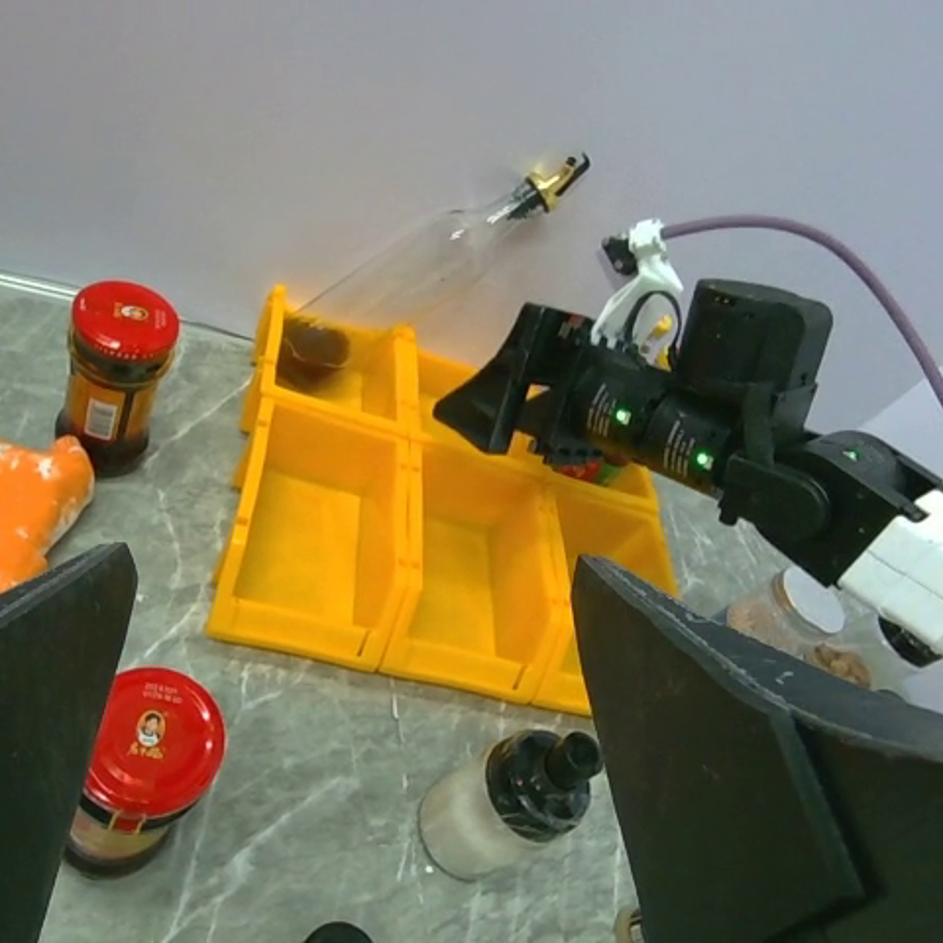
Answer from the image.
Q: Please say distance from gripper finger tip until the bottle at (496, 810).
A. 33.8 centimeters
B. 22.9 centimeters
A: A
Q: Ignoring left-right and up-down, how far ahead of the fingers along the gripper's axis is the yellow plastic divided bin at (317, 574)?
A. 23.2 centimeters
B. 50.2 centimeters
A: A
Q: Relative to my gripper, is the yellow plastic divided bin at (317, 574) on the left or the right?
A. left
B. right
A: A
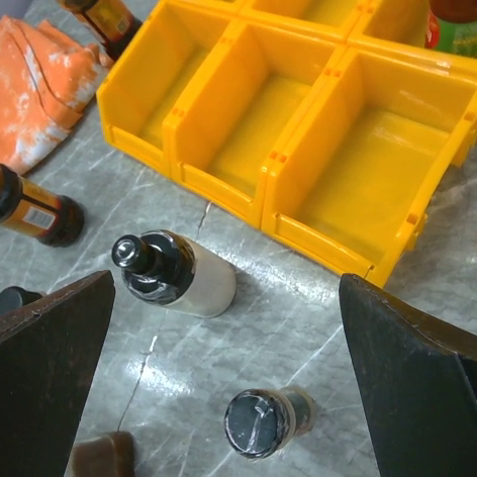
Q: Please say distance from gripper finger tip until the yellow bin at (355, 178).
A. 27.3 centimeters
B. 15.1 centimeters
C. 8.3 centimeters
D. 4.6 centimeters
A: A
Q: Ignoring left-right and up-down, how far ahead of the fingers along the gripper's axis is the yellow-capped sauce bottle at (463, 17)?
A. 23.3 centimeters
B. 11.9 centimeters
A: A
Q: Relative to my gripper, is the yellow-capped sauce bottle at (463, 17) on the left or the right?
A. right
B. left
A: A
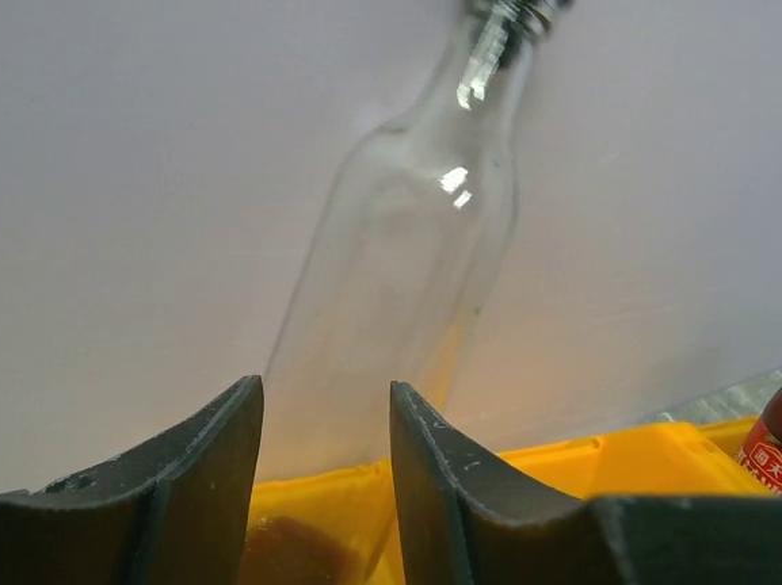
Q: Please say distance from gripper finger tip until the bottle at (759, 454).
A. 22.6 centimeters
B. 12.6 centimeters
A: A
